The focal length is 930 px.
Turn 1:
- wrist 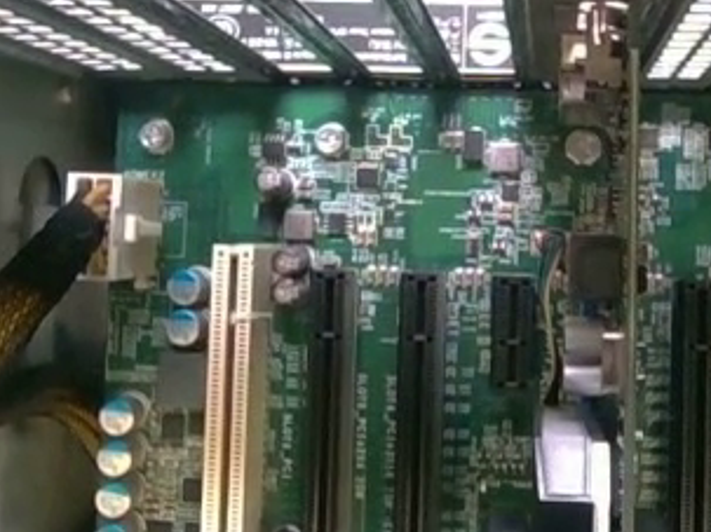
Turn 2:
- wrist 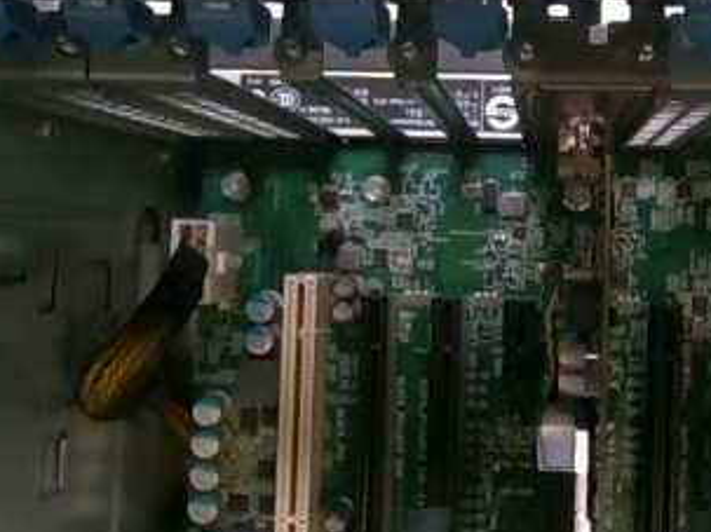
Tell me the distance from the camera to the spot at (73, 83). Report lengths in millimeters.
approx. 177 mm

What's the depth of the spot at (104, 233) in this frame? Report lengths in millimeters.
approx. 244 mm

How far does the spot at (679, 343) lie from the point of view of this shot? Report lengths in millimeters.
approx. 246 mm

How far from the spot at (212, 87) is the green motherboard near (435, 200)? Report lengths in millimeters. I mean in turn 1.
approx. 60 mm

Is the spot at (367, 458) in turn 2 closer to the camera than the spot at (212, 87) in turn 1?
no

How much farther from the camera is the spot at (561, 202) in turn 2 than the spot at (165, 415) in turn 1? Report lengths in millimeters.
35 mm

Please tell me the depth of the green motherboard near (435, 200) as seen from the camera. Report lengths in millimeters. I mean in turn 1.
approx. 215 mm

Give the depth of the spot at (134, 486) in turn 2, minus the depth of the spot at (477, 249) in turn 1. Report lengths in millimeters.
55 mm

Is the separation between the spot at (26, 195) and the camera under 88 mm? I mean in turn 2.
no

